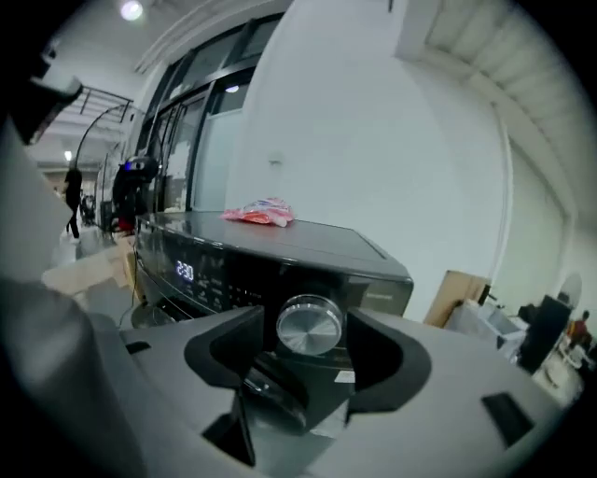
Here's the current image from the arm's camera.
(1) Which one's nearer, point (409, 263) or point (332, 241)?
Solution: point (332, 241)
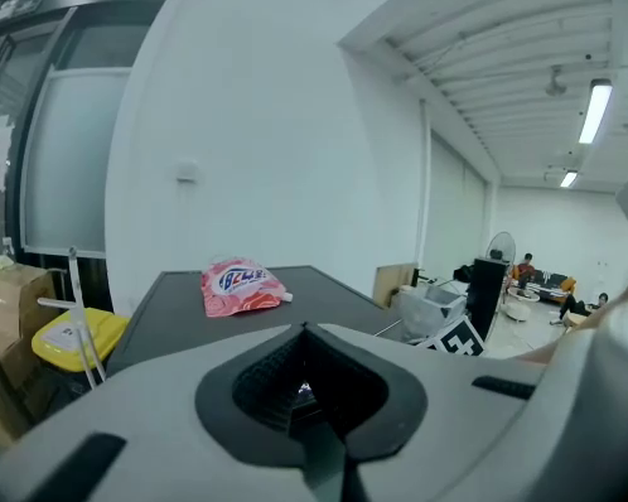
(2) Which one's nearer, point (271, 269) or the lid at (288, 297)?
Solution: lid at (288, 297)
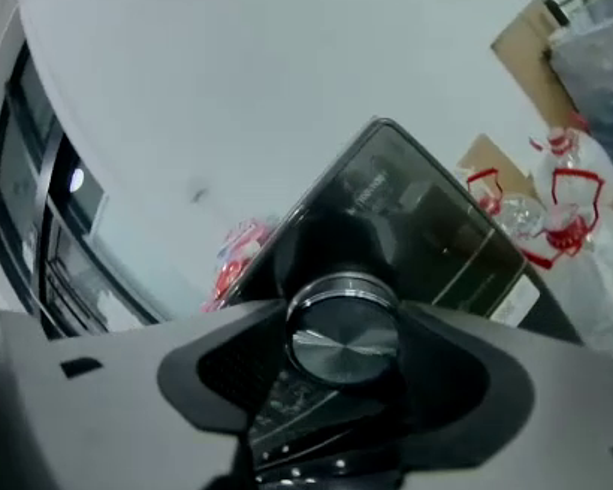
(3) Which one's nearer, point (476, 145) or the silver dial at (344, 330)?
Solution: silver dial at (344, 330)
